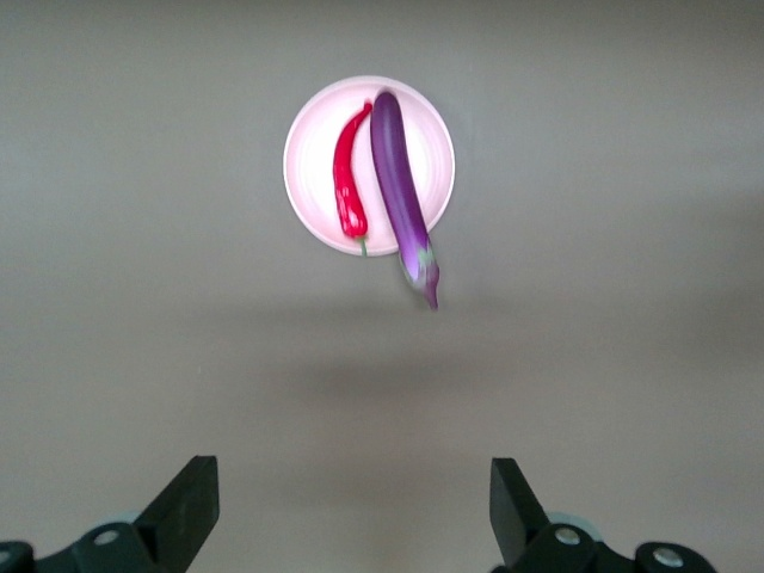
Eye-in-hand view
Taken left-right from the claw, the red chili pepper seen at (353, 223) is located 2.7 centimeters to the left.
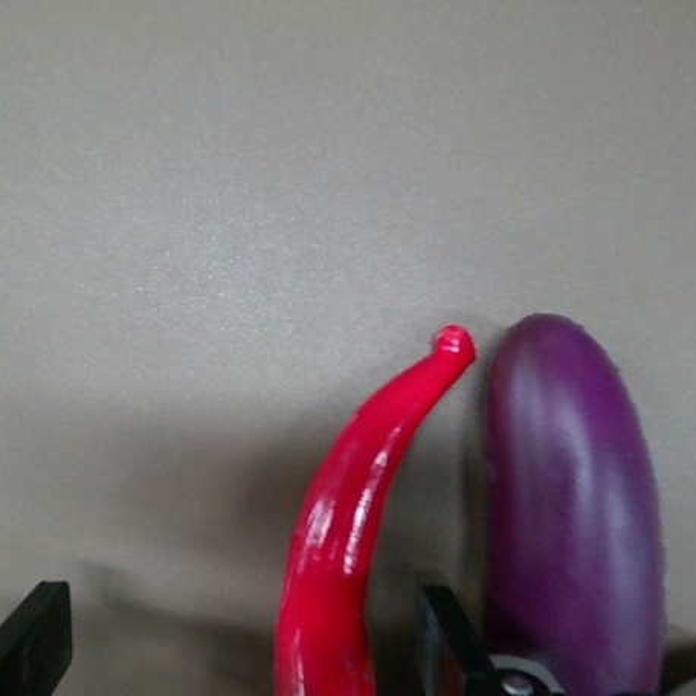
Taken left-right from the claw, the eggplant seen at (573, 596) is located 7.7 centimeters to the right.
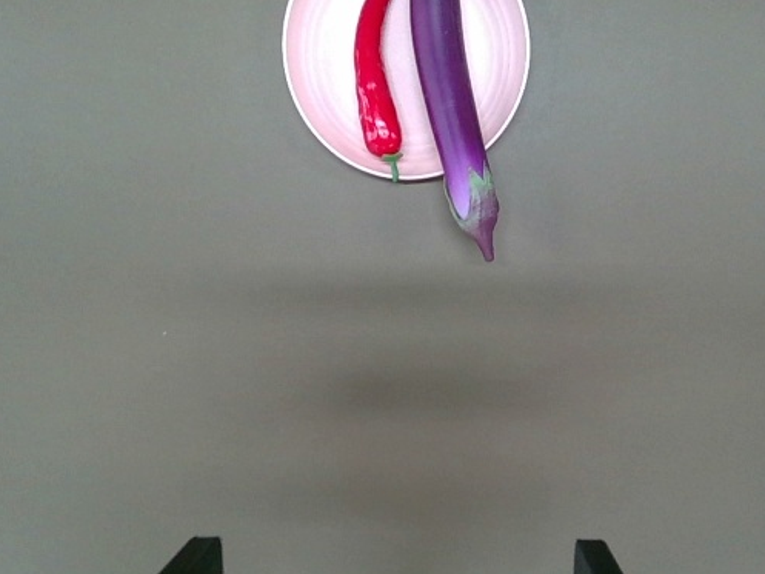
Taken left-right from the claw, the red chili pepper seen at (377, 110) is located 4.0 centimeters to the left.
